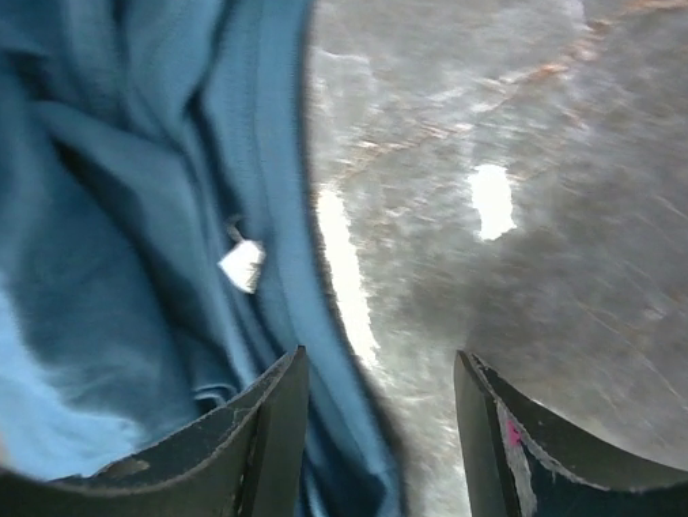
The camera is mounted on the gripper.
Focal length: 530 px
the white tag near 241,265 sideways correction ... Left by 1.8 in.
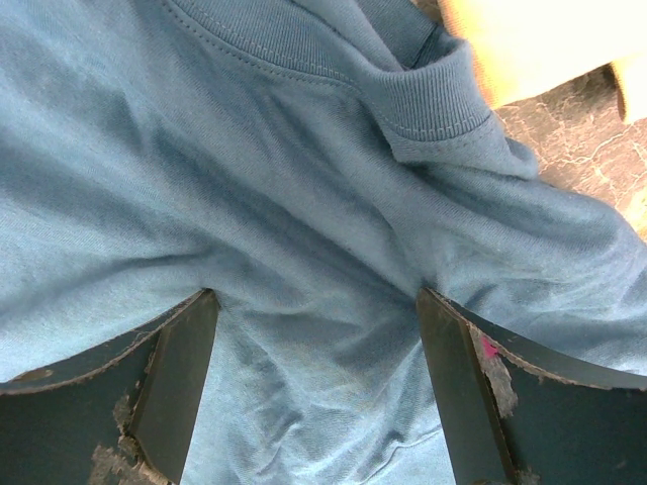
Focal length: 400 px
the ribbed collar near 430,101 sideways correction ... Right by 1.2 in.
